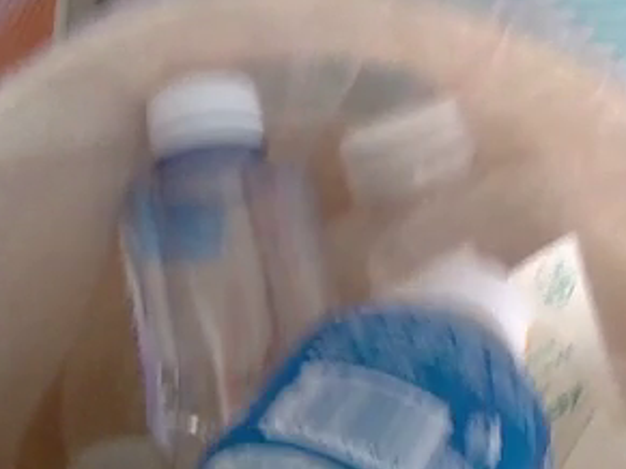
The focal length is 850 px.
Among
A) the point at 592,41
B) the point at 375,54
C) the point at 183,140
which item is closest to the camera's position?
the point at 183,140

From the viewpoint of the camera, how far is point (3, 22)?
37.4 cm

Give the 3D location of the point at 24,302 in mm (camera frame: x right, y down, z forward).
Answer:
(-86, 20, 258)

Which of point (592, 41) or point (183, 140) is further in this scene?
point (592, 41)

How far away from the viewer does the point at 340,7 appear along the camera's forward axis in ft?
0.81

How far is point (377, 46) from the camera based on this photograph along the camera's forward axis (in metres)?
0.26

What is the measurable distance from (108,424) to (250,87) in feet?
0.42

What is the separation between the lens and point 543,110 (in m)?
0.27

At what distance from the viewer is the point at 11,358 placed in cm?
26.3

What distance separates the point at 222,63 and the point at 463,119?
0.277 feet

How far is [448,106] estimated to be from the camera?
0.28 meters

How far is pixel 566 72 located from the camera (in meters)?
0.26

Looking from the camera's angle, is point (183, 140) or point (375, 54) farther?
point (375, 54)

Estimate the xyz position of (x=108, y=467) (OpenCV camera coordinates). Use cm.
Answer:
(-6.6, 7.6, 27.4)

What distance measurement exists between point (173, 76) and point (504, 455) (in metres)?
0.14

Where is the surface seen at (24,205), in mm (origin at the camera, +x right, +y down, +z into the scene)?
(-73, -7, 221)

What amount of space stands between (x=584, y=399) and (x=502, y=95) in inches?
3.94

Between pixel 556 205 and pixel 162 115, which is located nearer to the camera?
pixel 162 115

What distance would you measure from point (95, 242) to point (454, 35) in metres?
0.13

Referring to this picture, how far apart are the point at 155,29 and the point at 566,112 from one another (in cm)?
13.1

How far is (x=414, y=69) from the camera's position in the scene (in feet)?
0.88

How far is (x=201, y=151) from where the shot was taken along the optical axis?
9.33 inches

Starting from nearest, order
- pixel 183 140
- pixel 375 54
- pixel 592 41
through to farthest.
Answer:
pixel 183 140
pixel 375 54
pixel 592 41
